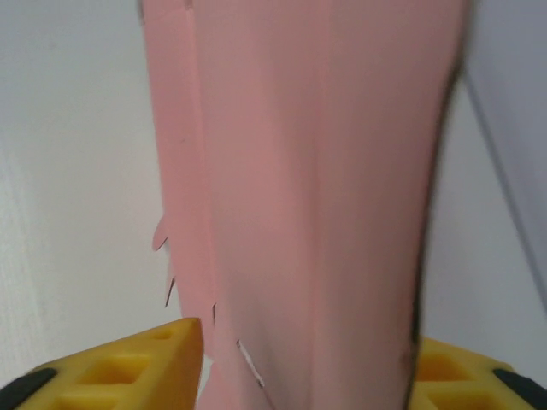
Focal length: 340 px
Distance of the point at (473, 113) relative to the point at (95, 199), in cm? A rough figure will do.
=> Best guess: 54 cm.
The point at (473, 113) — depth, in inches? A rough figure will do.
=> Estimated at 20 in.
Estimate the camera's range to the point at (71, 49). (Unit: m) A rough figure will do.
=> The camera is 0.34 m from the point at (71, 49).
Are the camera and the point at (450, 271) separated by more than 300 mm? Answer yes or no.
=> Yes
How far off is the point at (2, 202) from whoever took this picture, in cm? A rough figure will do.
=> That's 30 cm.
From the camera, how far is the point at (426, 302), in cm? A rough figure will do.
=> The point at (426, 302) sits about 42 cm away.
